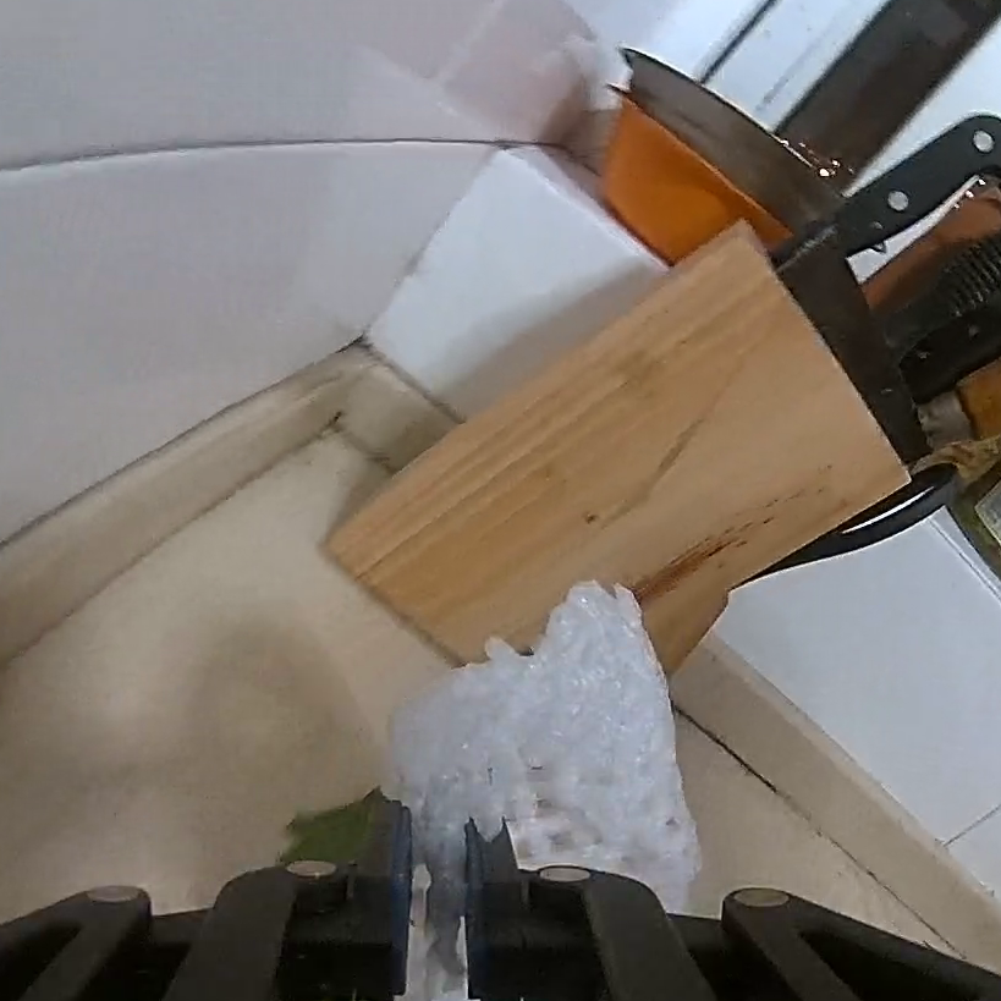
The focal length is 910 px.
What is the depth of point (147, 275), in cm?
21.0
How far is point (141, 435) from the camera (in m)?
0.288
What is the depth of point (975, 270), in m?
0.277
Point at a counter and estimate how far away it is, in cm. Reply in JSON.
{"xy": [139, 648], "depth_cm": 30.7}
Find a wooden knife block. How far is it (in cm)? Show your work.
Pixel: (615, 451)
Edge pixels: (528, 380), (708, 627)
Apparent size = √((708 − 528)² + (627 − 380)²) = 306 px
Physical size ≈ 12.1 cm
Depth = focal length × physical size / apparent size = 910 × 12.1 / 306 = 36.0 cm
